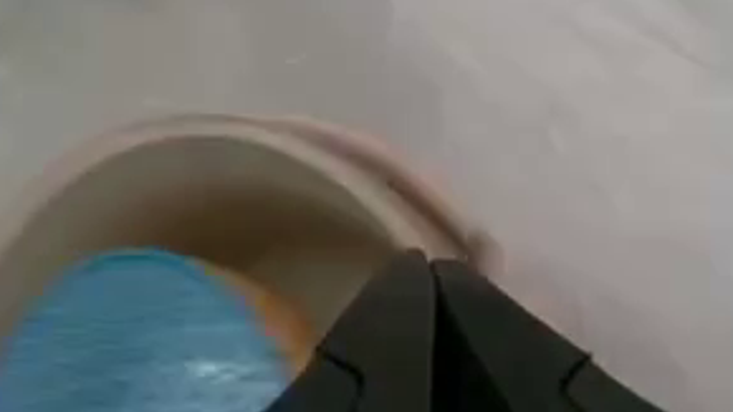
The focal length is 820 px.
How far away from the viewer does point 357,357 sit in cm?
7.4

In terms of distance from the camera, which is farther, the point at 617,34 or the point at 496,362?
the point at 617,34

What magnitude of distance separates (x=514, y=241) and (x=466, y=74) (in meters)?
0.072

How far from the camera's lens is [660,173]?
10.50 inches

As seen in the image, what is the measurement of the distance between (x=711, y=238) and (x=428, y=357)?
0.202 meters

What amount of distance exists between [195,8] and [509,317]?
0.377 metres

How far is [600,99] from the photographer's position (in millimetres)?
286

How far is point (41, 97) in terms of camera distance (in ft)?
1.579

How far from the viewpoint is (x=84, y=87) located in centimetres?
46.0

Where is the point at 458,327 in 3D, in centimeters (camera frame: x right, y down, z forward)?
(0.9, 1.2, 8.2)

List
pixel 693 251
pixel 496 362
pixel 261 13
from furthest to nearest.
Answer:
pixel 261 13
pixel 693 251
pixel 496 362

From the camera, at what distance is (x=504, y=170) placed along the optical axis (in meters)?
0.299

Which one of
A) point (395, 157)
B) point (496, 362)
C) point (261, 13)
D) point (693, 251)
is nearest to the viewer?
point (496, 362)

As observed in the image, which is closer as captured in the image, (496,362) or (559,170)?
(496,362)

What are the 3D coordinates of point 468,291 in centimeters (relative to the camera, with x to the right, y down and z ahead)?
(1.1, 0.9, 9.1)

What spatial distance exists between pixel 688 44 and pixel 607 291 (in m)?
0.088

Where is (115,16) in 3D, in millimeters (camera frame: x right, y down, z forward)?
(-146, -110, 465)

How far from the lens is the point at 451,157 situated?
1.026 feet

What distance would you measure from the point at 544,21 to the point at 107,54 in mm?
262

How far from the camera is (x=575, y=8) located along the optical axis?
0.301 m

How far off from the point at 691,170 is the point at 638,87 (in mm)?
36

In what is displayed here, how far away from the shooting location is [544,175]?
11.39 inches

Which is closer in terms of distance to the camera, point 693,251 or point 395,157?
point 693,251
